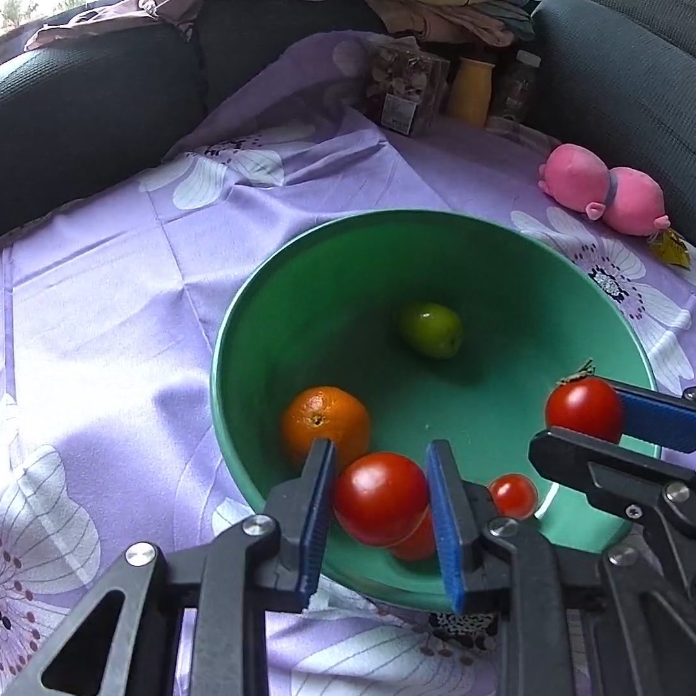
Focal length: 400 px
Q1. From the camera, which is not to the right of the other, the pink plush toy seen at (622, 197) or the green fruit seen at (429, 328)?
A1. the green fruit

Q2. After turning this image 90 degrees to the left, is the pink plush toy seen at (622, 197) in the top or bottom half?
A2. top

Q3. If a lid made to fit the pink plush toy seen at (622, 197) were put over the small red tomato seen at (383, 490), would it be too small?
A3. no

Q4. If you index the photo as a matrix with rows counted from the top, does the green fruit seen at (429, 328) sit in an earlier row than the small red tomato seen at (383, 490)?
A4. yes

